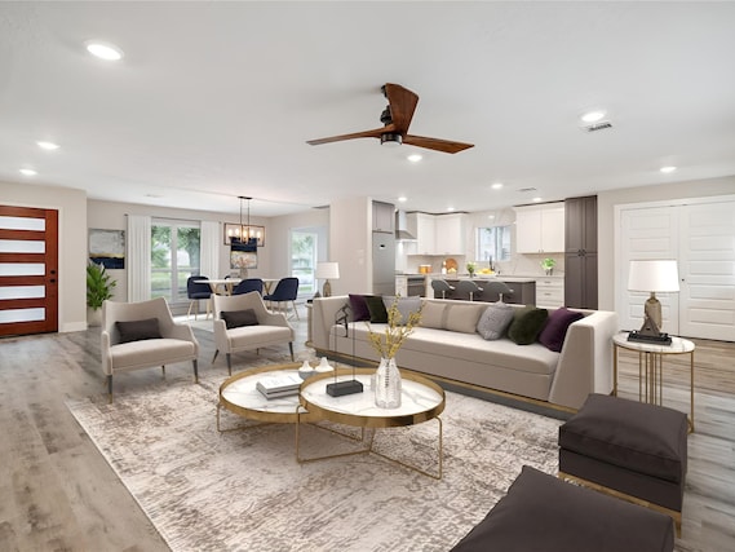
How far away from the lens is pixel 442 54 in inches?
94.1

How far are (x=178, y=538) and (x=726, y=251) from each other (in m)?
7.33

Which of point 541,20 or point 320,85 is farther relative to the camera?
point 320,85

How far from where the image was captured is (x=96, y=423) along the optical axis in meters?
3.01

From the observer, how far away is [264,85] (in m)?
2.84

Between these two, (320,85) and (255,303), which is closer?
(320,85)

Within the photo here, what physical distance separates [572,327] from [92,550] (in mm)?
3092

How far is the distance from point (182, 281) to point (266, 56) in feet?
27.0

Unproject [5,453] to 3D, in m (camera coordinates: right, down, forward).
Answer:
(-2.30, 1.13, 2.56)

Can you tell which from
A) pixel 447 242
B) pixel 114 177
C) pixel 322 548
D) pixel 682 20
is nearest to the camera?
pixel 322 548

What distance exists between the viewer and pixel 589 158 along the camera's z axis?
15.3 feet

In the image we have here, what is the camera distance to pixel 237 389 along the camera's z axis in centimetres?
290

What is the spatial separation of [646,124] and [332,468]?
3.86 meters

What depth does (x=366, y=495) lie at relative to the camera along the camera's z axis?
2.07 m

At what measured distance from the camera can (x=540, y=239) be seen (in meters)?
8.03

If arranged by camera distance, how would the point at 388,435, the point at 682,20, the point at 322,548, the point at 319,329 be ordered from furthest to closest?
the point at 319,329, the point at 388,435, the point at 682,20, the point at 322,548

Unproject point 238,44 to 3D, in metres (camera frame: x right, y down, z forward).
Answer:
(-0.75, -1.34, 2.31)

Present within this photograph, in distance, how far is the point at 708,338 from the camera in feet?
19.3

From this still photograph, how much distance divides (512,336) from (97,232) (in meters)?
8.43

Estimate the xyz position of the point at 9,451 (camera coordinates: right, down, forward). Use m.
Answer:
(-2.29, 1.13, 2.57)

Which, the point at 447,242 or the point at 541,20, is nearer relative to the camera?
the point at 541,20

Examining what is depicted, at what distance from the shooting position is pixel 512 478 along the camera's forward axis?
2206mm

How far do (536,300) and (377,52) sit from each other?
692 centimetres
